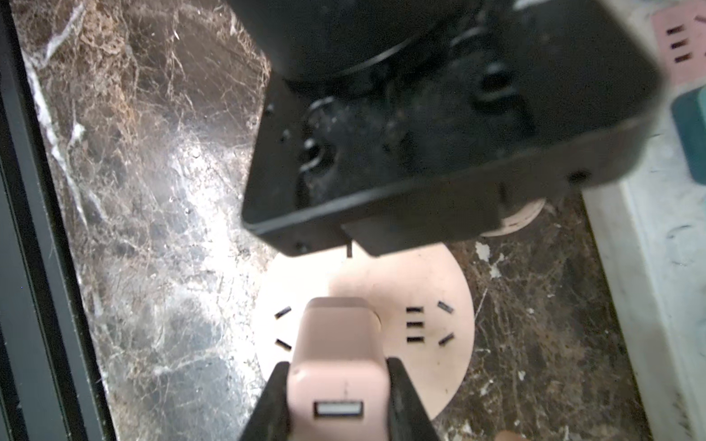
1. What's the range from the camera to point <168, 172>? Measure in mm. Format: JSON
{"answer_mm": 159}
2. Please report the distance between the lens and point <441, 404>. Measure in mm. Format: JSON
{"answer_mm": 143}
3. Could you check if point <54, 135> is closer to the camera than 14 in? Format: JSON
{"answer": true}
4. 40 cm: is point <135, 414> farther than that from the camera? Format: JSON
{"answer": false}
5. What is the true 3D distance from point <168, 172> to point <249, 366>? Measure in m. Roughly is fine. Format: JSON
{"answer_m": 0.11}
